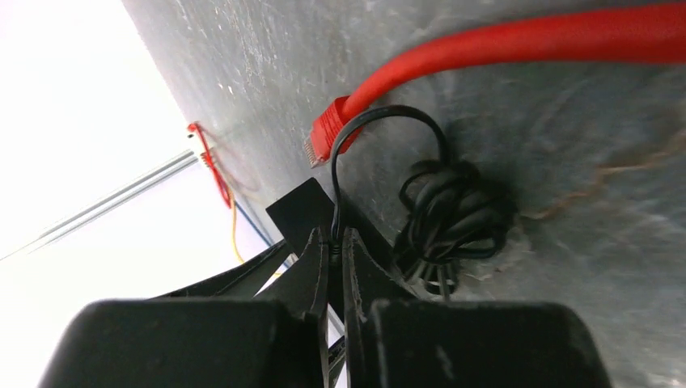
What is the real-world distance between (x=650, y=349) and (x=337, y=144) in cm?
8.8

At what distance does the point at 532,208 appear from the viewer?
73mm

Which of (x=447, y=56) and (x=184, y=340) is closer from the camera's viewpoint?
(x=184, y=340)

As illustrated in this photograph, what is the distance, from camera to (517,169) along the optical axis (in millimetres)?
71

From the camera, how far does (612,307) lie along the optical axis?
0.231 feet

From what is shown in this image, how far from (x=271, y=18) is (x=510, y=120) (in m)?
0.097

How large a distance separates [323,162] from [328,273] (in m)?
0.058

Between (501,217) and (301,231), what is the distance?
0.330 ft

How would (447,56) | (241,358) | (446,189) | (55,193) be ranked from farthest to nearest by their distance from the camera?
(55,193) → (446,189) → (447,56) → (241,358)

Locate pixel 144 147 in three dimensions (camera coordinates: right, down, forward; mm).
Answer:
(-449, -109, 791)

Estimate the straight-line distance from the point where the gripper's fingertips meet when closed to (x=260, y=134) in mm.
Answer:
125

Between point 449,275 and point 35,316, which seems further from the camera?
point 35,316

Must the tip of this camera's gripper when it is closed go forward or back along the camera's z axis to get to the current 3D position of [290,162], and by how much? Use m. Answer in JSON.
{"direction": "forward", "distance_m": 0.069}

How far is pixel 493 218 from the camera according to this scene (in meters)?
0.080

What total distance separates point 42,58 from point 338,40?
62.4 centimetres

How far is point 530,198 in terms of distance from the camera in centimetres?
7.2

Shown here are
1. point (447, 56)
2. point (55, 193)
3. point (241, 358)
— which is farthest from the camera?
point (55, 193)

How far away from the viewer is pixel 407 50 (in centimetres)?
7.8

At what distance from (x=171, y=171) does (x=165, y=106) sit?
215mm

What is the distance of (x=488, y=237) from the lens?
8.5 cm

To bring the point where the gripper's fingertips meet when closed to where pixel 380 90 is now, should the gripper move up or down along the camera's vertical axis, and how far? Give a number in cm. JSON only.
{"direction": "up", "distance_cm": 4.5}

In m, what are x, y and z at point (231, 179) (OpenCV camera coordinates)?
(-0.200, -0.030, 0.637)

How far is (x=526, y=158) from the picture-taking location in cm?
6.7

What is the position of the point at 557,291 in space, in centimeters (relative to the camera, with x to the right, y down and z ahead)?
(5.1, 2.3, 8.1)

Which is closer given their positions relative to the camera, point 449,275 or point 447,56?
point 447,56

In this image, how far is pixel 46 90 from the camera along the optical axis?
0.551m

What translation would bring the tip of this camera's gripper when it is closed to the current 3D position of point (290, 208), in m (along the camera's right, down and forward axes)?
(-0.023, -0.011, 0.015)
